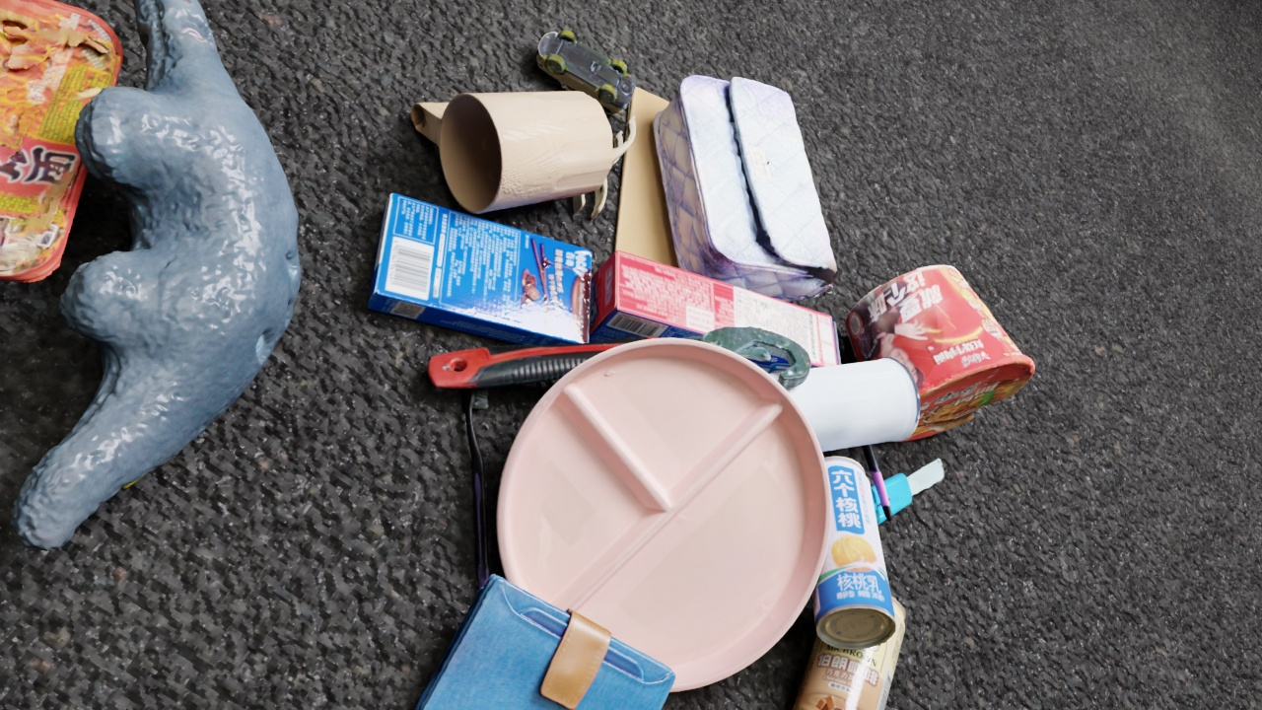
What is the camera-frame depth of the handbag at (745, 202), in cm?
77.5
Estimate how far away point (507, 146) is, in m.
0.643
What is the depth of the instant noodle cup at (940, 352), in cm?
77.6
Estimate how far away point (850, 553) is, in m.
0.626
